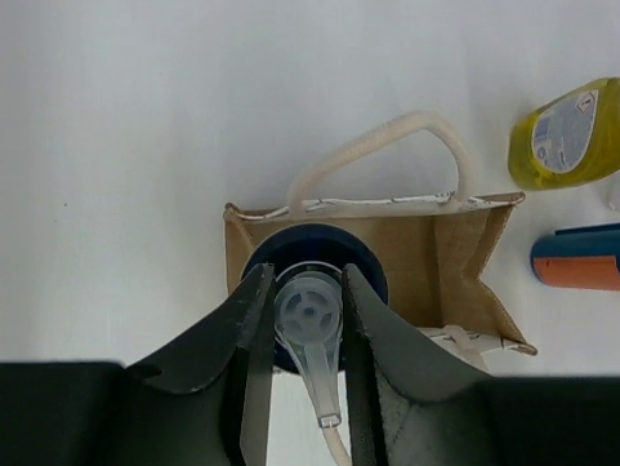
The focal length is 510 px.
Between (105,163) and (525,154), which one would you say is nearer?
(105,163)

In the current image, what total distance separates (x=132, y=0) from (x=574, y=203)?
1.676ft

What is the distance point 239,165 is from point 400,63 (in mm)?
203

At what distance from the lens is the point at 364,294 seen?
11.7cm

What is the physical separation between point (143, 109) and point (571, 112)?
1.312 ft

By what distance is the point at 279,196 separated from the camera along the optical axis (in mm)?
499

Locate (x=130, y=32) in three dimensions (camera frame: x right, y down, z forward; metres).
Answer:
(-0.178, -0.198, 0.487)

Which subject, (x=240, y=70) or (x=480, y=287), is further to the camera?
(x=240, y=70)

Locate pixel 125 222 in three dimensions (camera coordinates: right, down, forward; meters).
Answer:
(-0.175, -0.010, 0.475)

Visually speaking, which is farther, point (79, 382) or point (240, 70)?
point (240, 70)

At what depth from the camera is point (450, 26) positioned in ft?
1.771

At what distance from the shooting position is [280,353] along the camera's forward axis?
0.153 m

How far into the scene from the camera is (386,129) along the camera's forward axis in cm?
25.7

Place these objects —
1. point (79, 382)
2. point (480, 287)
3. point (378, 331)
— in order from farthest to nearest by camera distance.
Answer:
point (480, 287) → point (378, 331) → point (79, 382)

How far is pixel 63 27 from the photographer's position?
0.478 m

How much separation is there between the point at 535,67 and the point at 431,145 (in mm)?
155

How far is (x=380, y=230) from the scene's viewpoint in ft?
1.669

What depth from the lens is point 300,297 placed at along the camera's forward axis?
146 mm

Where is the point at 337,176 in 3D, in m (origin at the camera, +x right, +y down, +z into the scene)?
(0.027, -0.058, 0.510)

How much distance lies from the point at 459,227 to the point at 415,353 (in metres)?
0.374

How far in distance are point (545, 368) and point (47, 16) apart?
0.616 m

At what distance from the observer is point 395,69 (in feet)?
1.728

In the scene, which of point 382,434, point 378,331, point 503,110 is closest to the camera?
point 382,434
